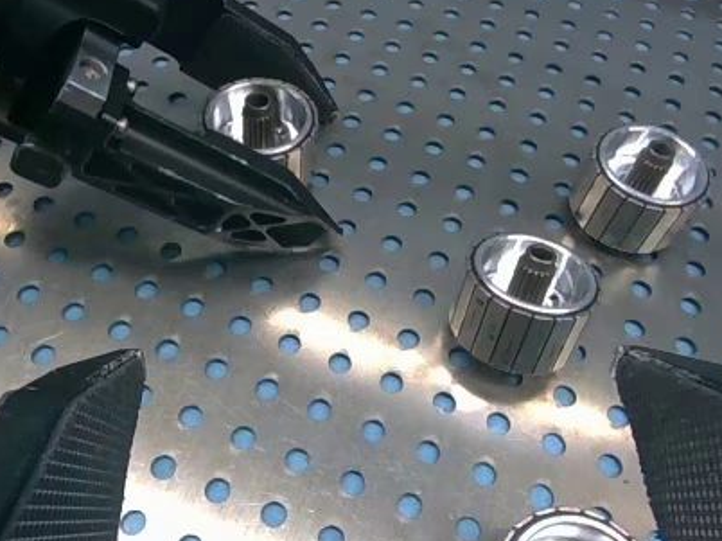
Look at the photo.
Relative to the camera, the point at (94, 365) sits at a depth of 87 mm.
From the viewpoint of this photo, the point at (539, 126) is 276 mm away.
The distance from the camera to the point at (622, 121) is 284 mm.
The depth of the point at (237, 286) is 215 mm.
Measured from the camera, the point at (681, 160) is 234 mm away.
The distance from the camera to the point at (227, 437) is 187 mm.
Along the camera's viewing axis, the point at (370, 329) is 214 mm out.
